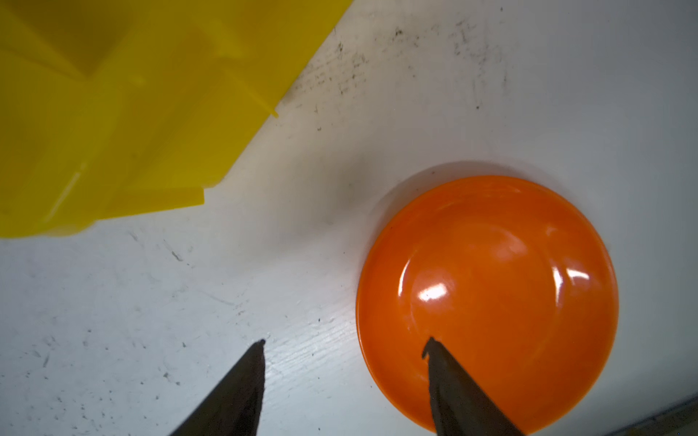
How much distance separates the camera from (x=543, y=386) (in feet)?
0.49

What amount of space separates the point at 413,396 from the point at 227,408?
12.8 cm

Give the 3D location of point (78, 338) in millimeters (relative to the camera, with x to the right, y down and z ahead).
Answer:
(-188, 81, 170)

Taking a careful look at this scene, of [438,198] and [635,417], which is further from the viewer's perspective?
[635,417]

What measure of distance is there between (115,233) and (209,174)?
0.09 meters

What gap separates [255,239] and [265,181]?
36mm

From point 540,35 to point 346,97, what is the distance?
0.395ft

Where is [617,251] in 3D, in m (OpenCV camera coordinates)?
(0.168, 0.022, 0.152)

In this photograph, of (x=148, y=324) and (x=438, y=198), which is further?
(x=148, y=324)

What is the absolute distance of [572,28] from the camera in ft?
0.48

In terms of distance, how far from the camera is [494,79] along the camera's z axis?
0.487ft

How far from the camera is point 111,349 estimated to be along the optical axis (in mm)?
170

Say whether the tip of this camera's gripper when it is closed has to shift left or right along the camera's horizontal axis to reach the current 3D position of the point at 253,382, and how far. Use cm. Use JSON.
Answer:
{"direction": "left", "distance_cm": 3.0}

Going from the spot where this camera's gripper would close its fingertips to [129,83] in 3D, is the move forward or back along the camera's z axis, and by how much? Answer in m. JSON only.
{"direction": "back", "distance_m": 0.033}

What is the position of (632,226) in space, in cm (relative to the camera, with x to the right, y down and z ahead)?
(17.5, 0.7, 15.1)

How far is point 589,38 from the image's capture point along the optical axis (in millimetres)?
145

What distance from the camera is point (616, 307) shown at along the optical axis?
13.6 cm

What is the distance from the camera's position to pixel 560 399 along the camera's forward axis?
0.14 metres

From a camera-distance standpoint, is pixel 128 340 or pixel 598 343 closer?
pixel 598 343

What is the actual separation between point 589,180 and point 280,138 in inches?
7.58

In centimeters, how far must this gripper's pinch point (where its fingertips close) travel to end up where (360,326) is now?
5.4

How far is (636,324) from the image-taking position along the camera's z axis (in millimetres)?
156

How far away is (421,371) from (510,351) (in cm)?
5.9

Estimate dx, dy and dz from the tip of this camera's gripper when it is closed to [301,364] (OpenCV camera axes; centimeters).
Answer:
(-3.0, 4.4, 7.0)

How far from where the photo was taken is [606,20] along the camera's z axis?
0.473 ft
